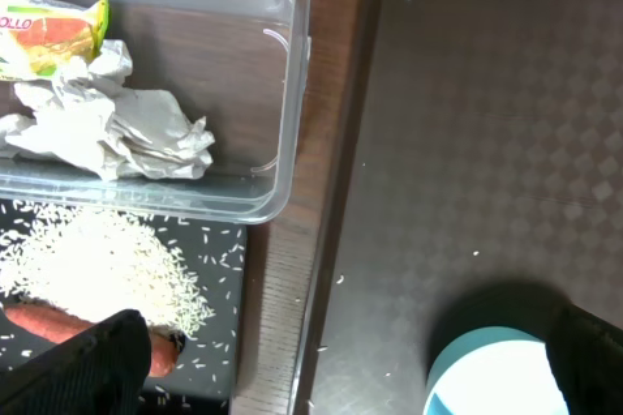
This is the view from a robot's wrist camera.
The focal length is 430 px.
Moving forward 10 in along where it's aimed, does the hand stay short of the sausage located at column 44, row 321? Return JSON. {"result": false}
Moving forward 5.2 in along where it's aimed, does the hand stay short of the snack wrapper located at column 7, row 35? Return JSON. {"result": true}
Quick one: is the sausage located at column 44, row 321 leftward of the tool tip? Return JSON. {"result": true}
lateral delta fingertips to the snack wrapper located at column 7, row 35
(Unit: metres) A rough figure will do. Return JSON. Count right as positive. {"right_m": -0.22}
